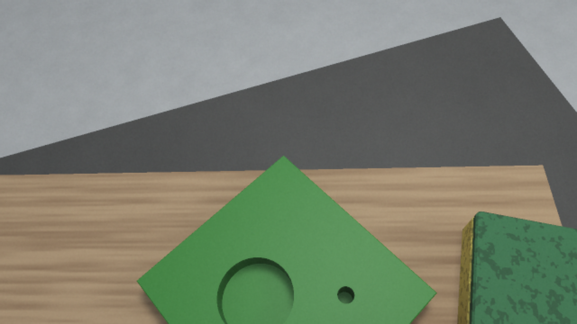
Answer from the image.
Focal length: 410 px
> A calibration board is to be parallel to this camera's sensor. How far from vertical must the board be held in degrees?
61°
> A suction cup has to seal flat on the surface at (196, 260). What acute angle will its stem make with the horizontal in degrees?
90°
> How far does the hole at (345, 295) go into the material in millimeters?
15 millimeters
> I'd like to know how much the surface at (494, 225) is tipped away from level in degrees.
0°
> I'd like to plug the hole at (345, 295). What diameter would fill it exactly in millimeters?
9 millimeters
